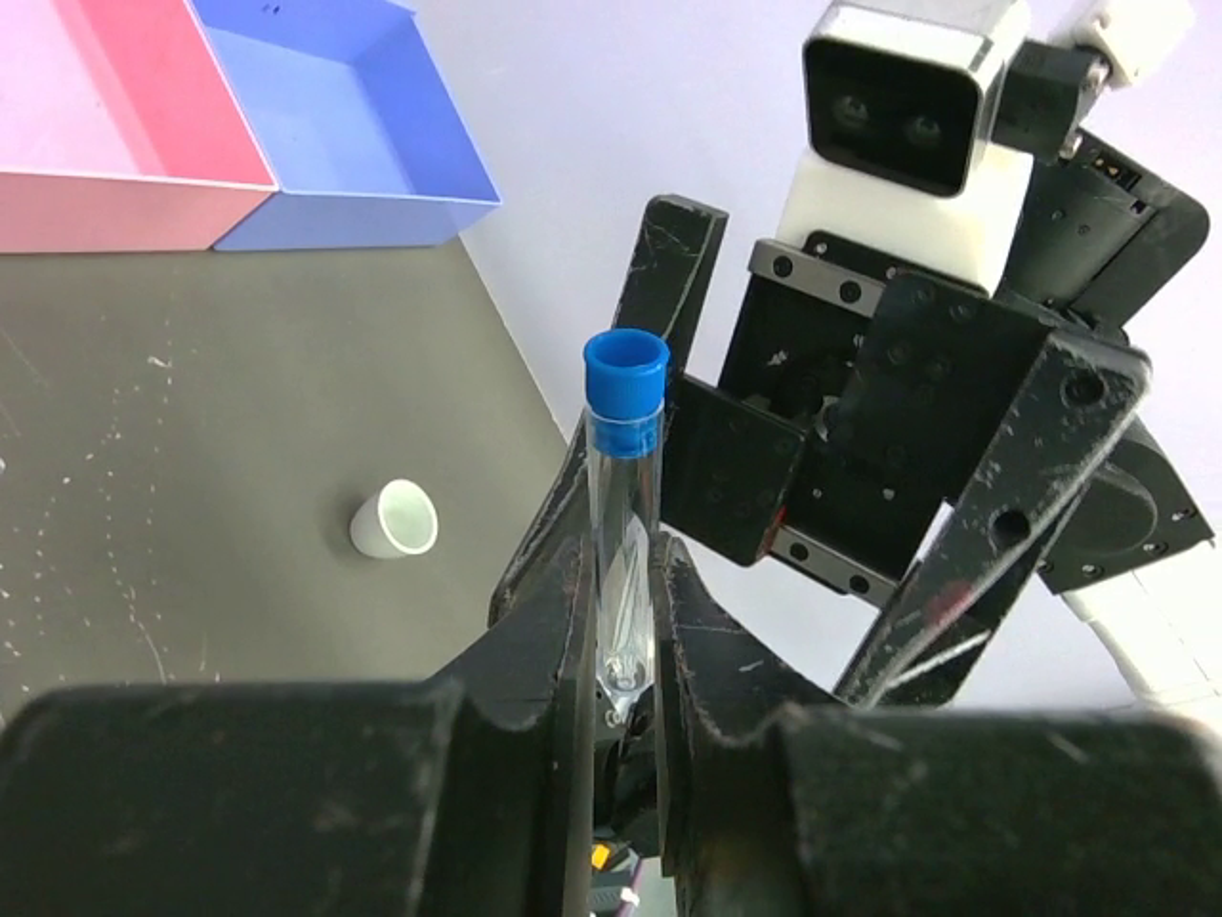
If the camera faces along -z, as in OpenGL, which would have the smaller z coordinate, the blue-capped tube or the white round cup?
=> the white round cup
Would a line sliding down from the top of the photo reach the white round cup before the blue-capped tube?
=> no
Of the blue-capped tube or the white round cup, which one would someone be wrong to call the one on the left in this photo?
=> the blue-capped tube
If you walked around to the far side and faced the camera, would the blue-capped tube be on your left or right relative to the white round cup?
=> left
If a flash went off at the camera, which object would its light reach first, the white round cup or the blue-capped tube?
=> the blue-capped tube
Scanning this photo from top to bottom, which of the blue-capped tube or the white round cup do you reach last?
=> the white round cup
